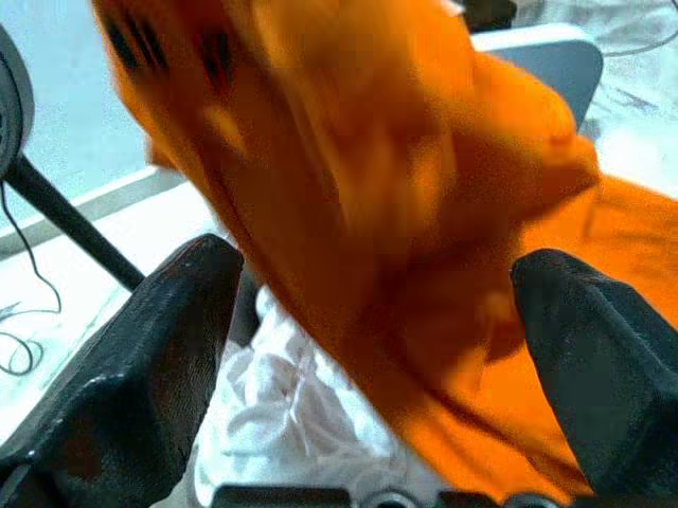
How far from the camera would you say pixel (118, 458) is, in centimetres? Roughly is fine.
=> 6 centimetres, roughly.
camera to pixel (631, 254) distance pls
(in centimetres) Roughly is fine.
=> Maybe 20 centimetres.
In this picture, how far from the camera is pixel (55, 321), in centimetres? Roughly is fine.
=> Its depth is about 106 centimetres.
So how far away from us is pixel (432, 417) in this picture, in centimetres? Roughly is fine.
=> 19 centimetres from the camera.
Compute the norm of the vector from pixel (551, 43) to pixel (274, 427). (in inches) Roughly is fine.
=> roughly 14 inches
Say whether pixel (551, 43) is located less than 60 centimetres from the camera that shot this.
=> yes
